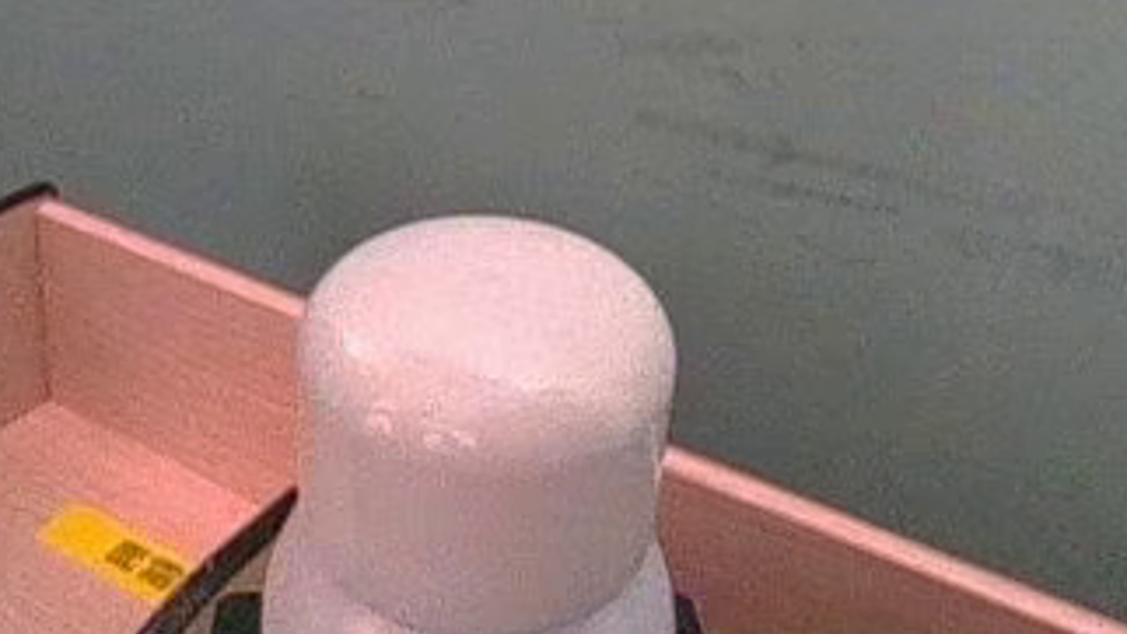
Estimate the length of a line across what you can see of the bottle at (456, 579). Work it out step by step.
True size: about 3.9 cm
Edges: (266, 582), (669, 577)
Apparent size = sqrt((669 - 266)^2 + (582 - 577)^2) = 403 px
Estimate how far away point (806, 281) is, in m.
0.302
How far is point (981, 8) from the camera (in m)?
0.259
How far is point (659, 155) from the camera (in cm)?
31.2
